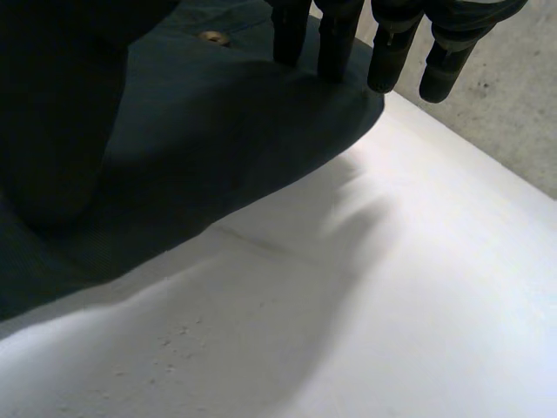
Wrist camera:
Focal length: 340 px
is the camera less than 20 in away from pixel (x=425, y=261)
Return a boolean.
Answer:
True
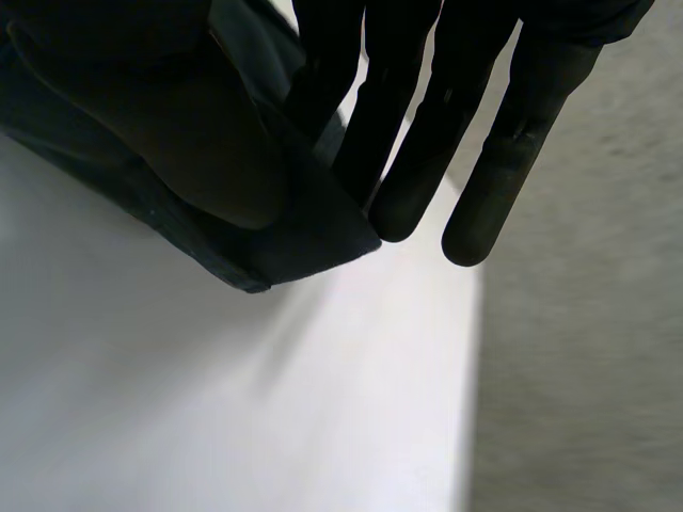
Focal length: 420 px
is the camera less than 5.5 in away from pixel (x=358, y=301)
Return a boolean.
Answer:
False
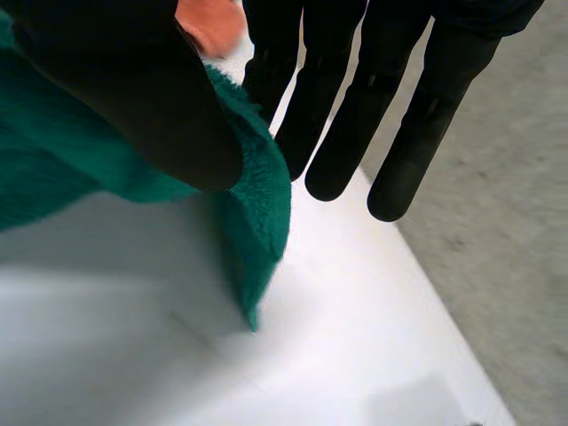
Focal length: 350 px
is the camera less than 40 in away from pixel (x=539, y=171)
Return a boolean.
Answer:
True
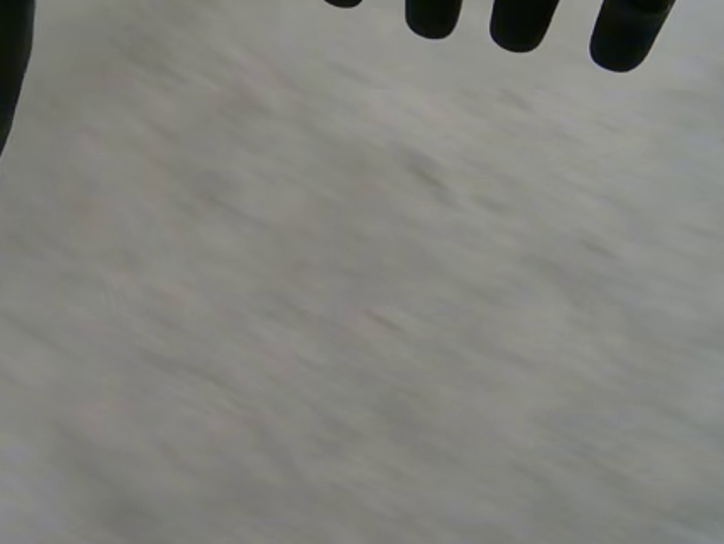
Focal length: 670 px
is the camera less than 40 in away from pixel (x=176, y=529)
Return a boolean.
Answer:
True
